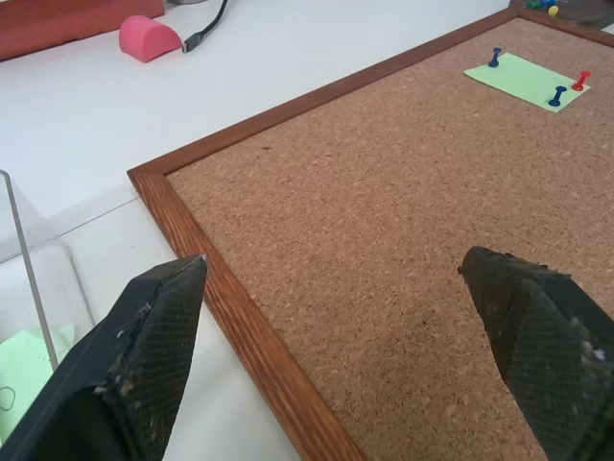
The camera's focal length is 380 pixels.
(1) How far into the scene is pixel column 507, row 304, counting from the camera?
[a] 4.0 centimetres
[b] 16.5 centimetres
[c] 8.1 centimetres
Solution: c
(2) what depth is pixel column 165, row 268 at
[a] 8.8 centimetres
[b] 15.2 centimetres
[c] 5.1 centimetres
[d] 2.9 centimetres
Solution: a
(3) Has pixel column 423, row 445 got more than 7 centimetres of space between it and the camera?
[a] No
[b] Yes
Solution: b
